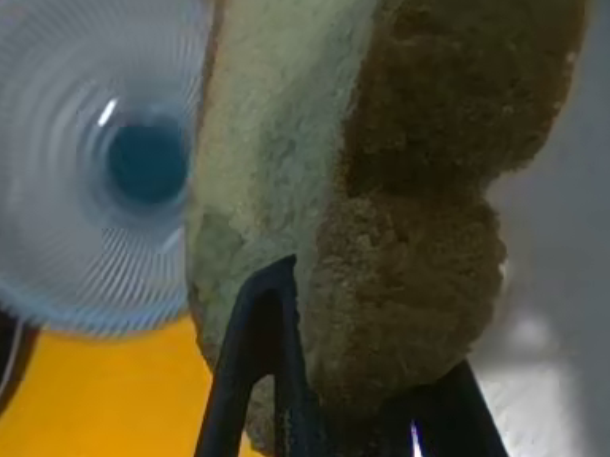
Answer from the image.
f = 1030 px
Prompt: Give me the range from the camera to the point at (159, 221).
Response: Around 31.5cm.

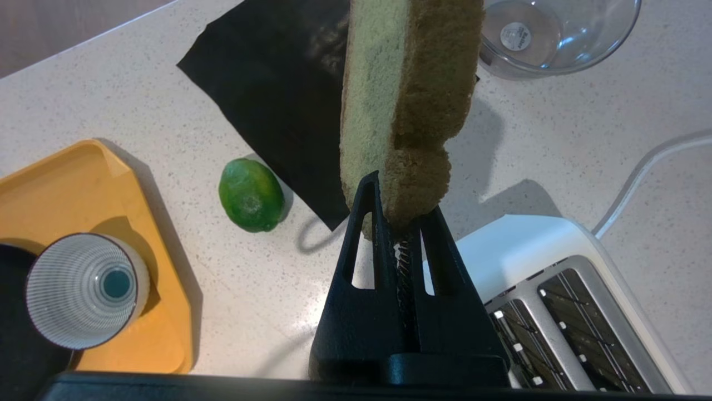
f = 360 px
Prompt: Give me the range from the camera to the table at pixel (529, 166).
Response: Around 41.2cm.

